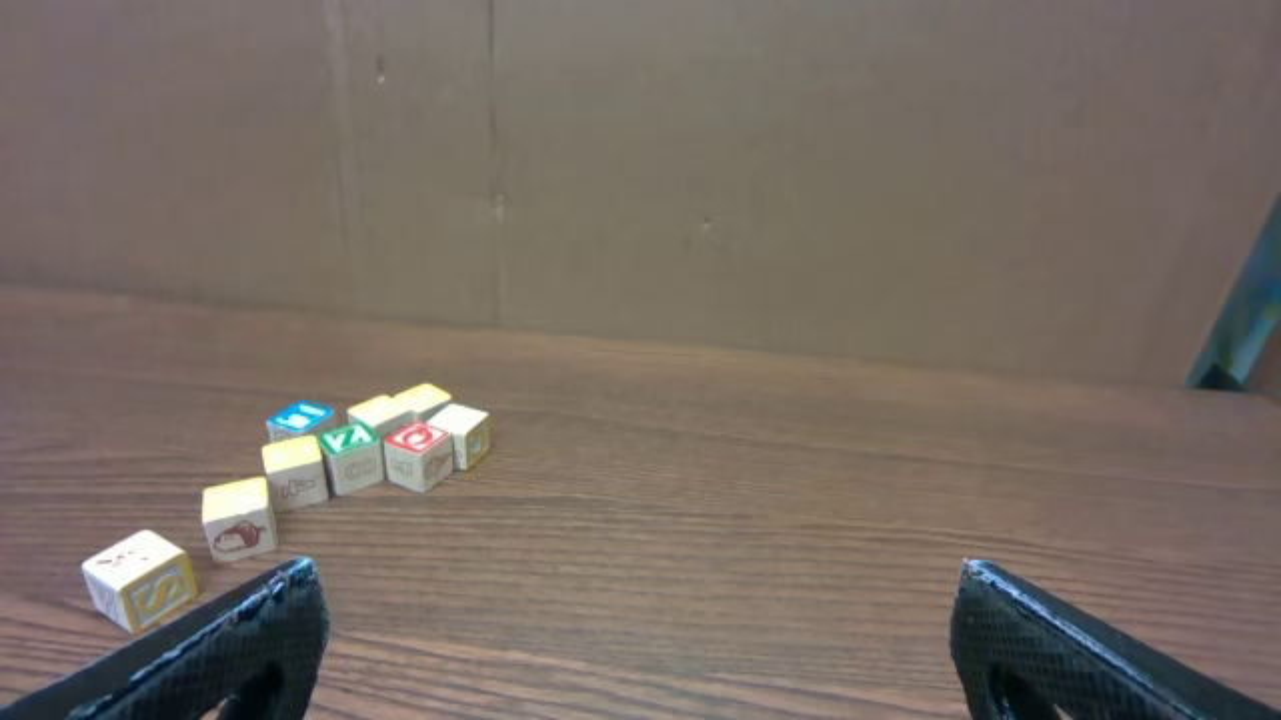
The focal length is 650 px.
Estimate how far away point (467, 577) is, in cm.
34.3
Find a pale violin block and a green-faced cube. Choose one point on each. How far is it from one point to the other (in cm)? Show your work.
Pale violin block: at (415, 447), depth ~ 39.7 cm
Green-faced cube: at (349, 443), depth ~ 39.6 cm
Gap across the image ~ 4.1 cm
Depth gap = 39.7 - 39.6 = 0.1 cm
Distance = sqrt(gap across the image**2 + depth gap**2) = sqrt(4.1**2 + 0.1**2) = 4.1 cm
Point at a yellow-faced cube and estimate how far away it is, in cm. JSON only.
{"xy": [141, 579], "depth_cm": 29.3}
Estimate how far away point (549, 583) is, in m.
0.342
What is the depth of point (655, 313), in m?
0.623
